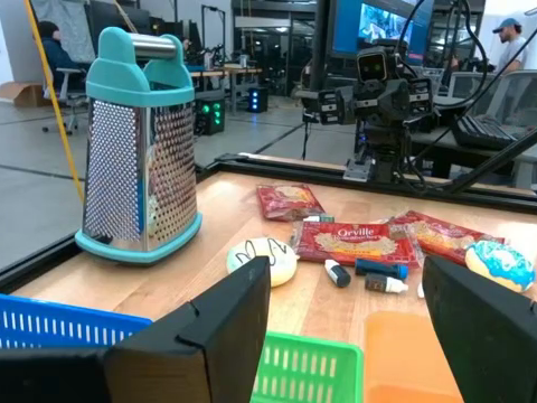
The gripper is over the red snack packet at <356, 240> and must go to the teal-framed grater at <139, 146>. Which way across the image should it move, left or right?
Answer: Left
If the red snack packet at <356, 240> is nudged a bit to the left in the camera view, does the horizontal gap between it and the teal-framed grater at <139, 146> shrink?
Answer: Yes
